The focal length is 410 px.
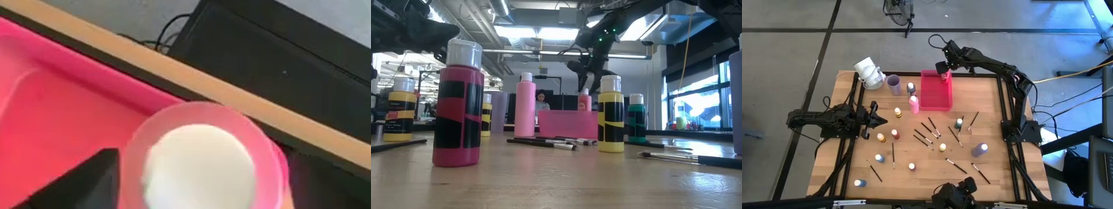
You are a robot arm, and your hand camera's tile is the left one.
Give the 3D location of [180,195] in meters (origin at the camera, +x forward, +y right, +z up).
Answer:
(0.106, -0.001, -0.023)

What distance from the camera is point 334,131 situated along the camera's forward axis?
25.2 cm

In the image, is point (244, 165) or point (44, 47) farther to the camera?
point (44, 47)

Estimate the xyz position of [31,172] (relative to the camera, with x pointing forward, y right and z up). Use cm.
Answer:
(26.2, -10.0, -4.4)

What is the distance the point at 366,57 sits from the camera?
622mm

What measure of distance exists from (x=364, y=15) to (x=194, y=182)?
3.925 feet

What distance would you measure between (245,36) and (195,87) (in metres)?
0.395

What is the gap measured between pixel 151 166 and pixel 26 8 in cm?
21.4

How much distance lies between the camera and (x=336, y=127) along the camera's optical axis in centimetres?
60.2

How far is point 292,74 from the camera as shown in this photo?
61.9 cm

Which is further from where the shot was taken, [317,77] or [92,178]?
[317,77]

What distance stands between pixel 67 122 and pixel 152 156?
173 mm

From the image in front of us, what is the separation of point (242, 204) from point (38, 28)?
0.217 meters

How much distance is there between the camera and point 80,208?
0.073m

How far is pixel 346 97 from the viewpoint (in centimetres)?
61.0

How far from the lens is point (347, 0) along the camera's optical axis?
3.832ft

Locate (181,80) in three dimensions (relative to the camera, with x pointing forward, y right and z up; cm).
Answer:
(26.0, -0.3, 1.6)

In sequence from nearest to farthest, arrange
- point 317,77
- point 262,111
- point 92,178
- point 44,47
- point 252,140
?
1. point 92,178
2. point 252,140
3. point 44,47
4. point 262,111
5. point 317,77

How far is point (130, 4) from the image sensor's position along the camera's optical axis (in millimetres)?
1180

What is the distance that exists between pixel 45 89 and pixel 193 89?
9.9 cm

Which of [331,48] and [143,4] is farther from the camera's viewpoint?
[143,4]

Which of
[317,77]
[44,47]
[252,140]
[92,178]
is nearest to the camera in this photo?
[92,178]

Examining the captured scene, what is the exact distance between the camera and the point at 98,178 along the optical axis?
86 mm
